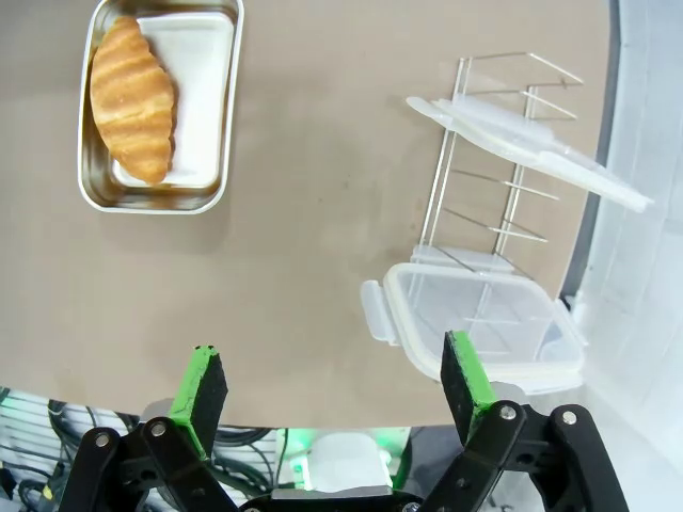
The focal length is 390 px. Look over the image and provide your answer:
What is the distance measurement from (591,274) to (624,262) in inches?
7.40

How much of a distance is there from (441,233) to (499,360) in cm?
15.1

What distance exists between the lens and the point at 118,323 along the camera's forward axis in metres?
0.361

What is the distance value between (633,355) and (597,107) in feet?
4.030

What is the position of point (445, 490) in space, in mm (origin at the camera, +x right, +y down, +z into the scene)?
(21, 47, 69)

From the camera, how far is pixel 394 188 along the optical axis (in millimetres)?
365

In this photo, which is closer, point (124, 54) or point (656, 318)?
point (124, 54)

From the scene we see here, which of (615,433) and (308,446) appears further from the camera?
(615,433)

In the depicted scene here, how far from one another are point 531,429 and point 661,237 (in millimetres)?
1475

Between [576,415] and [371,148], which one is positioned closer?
[576,415]

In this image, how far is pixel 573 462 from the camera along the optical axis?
0.073 metres

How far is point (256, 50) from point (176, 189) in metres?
0.143

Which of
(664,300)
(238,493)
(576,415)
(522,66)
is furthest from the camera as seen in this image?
(664,300)

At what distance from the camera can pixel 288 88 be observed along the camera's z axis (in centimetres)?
31.6

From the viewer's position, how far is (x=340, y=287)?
1.284 feet

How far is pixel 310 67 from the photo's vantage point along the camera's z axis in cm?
31.3

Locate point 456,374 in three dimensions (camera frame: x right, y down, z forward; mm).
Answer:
(37, 36, 118)

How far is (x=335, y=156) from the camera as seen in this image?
345 mm

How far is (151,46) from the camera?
27.8 centimetres

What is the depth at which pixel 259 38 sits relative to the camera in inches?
11.64

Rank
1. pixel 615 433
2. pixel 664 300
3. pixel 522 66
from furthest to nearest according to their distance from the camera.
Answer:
pixel 615 433 > pixel 664 300 > pixel 522 66

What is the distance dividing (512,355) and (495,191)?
17.8 cm

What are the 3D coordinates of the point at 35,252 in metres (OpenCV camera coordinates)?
(-0.320, -0.012, 0.316)
